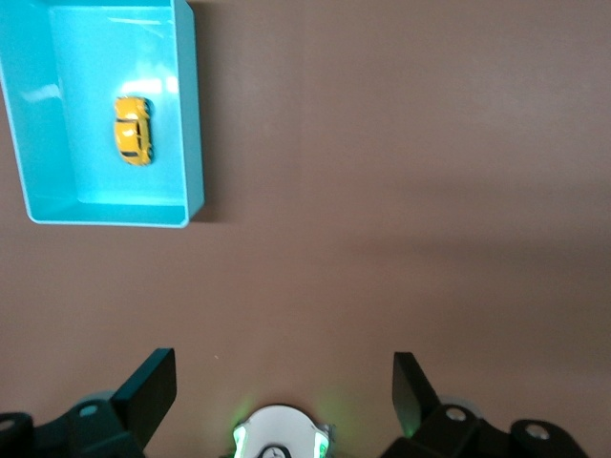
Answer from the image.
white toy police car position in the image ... Not in frame.
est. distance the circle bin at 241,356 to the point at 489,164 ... Circle bin not visible.
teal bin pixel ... 192,114
